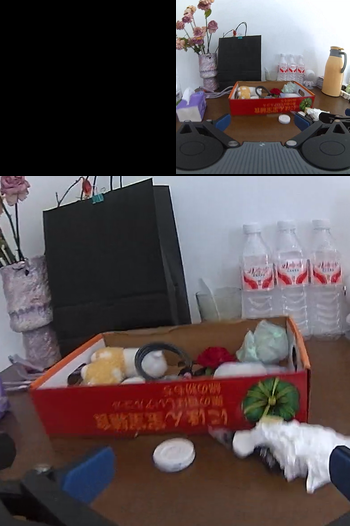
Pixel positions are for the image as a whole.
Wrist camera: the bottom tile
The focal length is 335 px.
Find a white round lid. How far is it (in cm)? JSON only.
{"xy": [173, 454], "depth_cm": 32.0}
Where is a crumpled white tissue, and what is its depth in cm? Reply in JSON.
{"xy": [294, 442], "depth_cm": 27.5}
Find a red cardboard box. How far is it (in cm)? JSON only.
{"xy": [171, 404], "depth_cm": 34.3}
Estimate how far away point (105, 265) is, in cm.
55.1
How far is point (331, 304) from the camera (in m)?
0.581
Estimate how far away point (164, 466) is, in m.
0.308
